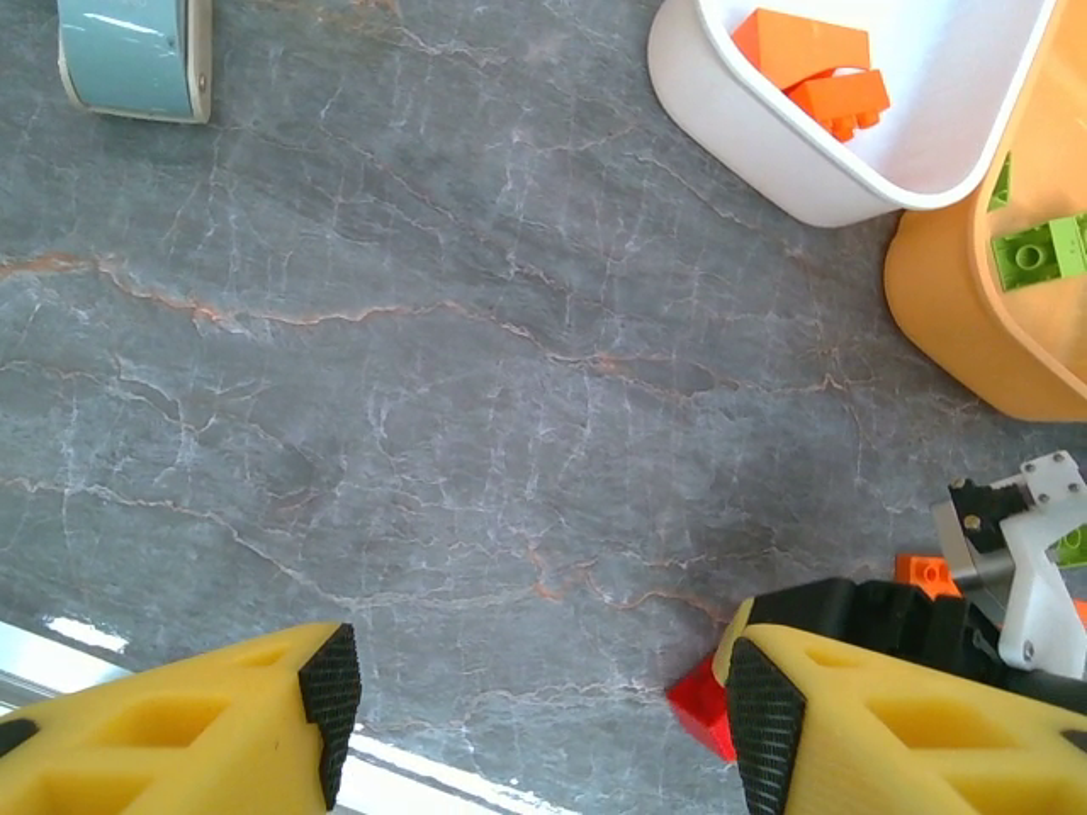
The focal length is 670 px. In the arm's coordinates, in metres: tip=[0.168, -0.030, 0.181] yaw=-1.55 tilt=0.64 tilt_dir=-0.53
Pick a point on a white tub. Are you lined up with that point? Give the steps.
White tub: pixel (773, 162)
Going straight down, the gripper lands at: (385, 537)
Offset right in the image ≈ 0.163 m
Offset up in the image ≈ 0.159 m
Image right, in the arm's axes = (cos(yaw), sin(yaw)) = (cos(-1.55), sin(-1.55)) = (0.021, -1.000)
Image up, in the arm's axes = (-sin(yaw), cos(yaw)) = (1.000, 0.021)
Move = offset right * image right + offset up * image up = 0.163 * (0.021, -1.000) + 0.159 * (1.000, 0.021) = (0.162, -0.160) m
Goal = tip + move = (0.168, -0.030) + (0.162, -0.160) = (0.330, -0.190) m
Length of the move = sqrt(0.162^2 + (-0.160)^2) = 0.228 m
Lined up (within 0.02 m)? 0.228 >= 0.02, so no
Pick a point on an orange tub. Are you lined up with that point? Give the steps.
Orange tub: pixel (960, 323)
Going straight down, the gripper lands at: (385, 537)
Offset right in the image ≈ 0.261 m
Offset up in the image ≈ 0.090 m
Image right, in the arm's axes = (cos(yaw), sin(yaw)) = (cos(-1.55), sin(-1.55)) = (0.021, -1.000)
Image up, in the arm's axes = (-sin(yaw), cos(yaw)) = (1.000, 0.021)
Move = offset right * image right + offset up * image up = 0.261 * (0.021, -1.000) + 0.090 * (1.000, 0.021) = (0.095, -0.259) m
Goal = tip + move = (0.168, -0.030) + (0.095, -0.259) = (0.263, -0.289) m
Length of the move = sqrt(0.095^2 + (-0.259)^2) = 0.276 m
Lined up (within 0.02 m)? 0.276 >= 0.02, so no
